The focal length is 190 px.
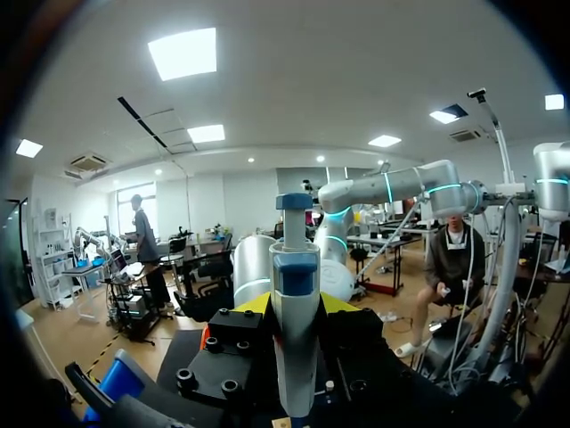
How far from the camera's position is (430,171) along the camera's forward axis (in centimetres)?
46.4

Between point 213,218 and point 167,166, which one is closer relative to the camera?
point 167,166

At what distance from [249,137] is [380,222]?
3.827 m

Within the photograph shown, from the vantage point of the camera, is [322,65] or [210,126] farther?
[210,126]

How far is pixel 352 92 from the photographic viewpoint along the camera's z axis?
1.930 meters

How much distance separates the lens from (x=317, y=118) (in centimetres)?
270.3

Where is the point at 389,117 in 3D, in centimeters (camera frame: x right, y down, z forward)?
(163.0, -180.7, 255.7)

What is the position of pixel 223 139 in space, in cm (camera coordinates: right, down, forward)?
(-129.3, -154.5, 308.1)

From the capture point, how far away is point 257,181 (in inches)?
204.34

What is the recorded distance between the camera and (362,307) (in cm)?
200.9

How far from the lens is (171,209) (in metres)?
4.448

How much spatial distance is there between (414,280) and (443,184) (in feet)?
8.696

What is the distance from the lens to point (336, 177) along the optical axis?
5901 mm

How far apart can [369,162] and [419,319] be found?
540.4cm

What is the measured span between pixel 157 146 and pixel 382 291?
4.334m

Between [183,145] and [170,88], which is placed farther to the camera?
[183,145]

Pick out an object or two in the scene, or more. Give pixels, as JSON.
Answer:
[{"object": "pipette", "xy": [294, 294]}]

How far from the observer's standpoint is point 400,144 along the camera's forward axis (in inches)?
157.46
